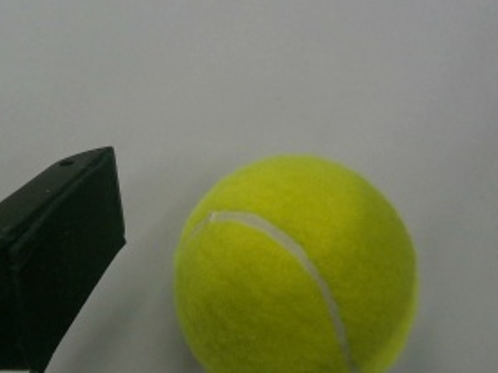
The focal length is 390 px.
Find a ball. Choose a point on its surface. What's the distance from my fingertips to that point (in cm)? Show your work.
Where the fingertips would meet: pixel (306, 162), depth ≈ 11.2 cm
Ball: pixel (296, 268), depth ≈ 8.3 cm
Ahead = object depth - fingertip depth = 8.3 - 11.2 = -2.9 cm
Right of the fingertips ≈ -0.5 cm
Down from the fingertips ≈ 2.2 cm
Total distance = √(ahead² + right² + down²) = √((-2.9)² + (-0.5)² + 2.2²) = 3.7 cm
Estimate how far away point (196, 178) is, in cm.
15.0
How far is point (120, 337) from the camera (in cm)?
12.6
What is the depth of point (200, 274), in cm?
8.9
